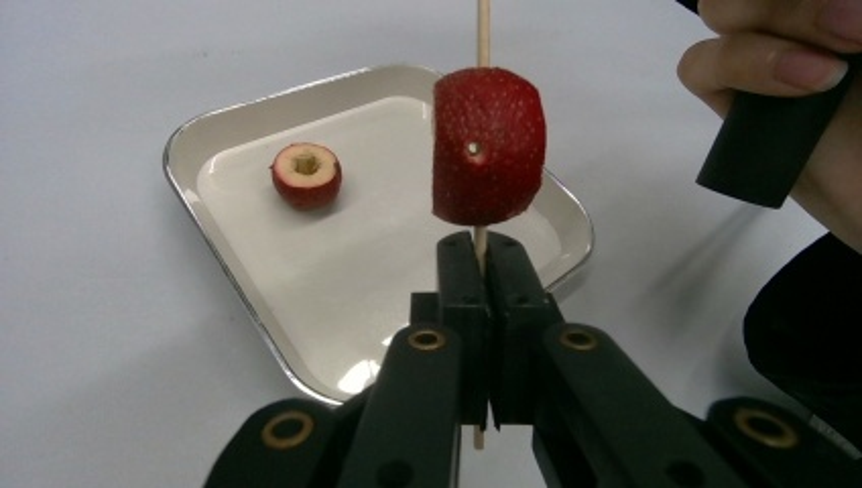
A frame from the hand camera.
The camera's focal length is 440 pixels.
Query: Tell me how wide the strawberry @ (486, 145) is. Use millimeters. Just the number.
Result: 21
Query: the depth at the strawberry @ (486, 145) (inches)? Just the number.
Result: 3.1
